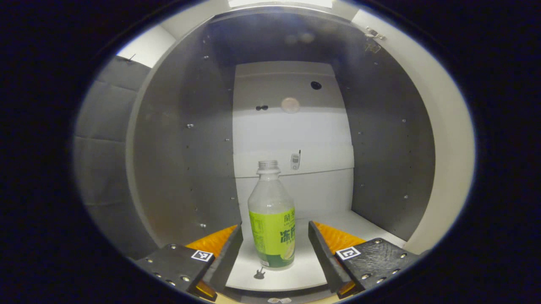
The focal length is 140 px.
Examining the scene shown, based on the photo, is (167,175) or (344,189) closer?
(167,175)

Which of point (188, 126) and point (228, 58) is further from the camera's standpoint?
point (228, 58)

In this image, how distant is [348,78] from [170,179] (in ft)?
1.73

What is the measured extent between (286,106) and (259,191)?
1.081ft

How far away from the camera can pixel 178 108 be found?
0.464ft

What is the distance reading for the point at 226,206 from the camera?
0.29m

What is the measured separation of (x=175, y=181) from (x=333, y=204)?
44.3 cm

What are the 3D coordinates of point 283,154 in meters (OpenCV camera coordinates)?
(0.039, 0.005, 0.393)

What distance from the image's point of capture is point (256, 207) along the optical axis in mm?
161

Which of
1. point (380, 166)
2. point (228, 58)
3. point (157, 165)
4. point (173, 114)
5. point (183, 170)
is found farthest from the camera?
point (228, 58)

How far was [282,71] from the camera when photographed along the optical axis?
0.41 meters

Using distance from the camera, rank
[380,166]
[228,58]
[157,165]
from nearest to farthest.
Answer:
[157,165] < [380,166] < [228,58]

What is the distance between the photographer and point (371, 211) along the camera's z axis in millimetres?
268

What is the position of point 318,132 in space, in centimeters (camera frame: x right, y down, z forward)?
(15.2, -7.2, 39.6)

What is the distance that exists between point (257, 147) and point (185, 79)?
0.29 metres

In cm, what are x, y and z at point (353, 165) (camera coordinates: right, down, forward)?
(27.9, 4.7, 38.6)

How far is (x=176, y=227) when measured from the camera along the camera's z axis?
0.11 m

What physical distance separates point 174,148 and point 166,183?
50 mm

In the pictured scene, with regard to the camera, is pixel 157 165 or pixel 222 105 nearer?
pixel 157 165

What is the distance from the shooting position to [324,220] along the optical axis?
35.9cm

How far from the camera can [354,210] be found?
35.9 centimetres

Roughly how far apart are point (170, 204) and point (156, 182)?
0.04 m

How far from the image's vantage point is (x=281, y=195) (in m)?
0.17
